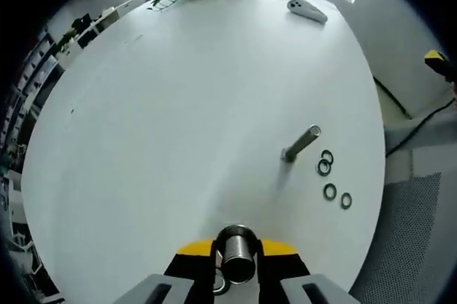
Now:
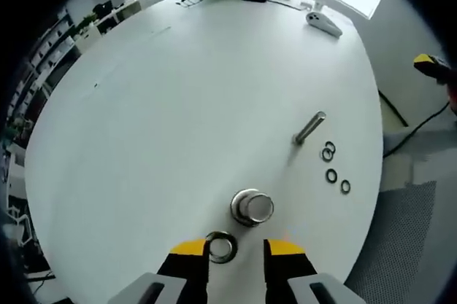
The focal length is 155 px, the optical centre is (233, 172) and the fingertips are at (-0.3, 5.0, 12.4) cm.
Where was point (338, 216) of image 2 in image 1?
[338, 233]
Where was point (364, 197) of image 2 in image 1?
[367, 209]
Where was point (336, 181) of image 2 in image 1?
[335, 197]
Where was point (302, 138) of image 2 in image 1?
[294, 154]
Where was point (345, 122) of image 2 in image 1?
[342, 123]
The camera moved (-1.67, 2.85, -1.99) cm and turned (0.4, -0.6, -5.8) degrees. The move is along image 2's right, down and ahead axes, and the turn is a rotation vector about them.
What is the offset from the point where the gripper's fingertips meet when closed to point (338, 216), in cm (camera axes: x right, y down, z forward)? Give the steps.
Match in image 1: (338, 233)
Lens distortion: too large to triangulate
Depth by eye ~ 15.6 cm
Right of the camera ~ 13.0 cm
Down from the camera ~ 5.5 cm
Offset = (right, down, depth) - fingertips = (13.0, 5.5, 15.6) - (-0.3, 5.0, 12.4) = (13.3, 0.5, 3.2) cm
If I closed now, would that point be between the fingertips? no
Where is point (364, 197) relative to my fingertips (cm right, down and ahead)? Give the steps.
Match in image 1: (367, 209)
Lens distortion: too large to triangulate
Depth by eye ~ 16.1 cm
Right of the camera ~ 18.7 cm
Down from the camera ~ 3.7 cm
Offset = (right, down, depth) - fingertips = (18.7, 3.7, 16.1) - (-0.3, 5.0, 12.4) = (19.0, -1.3, 3.7) cm
If I closed now, would that point be between the fingertips? no
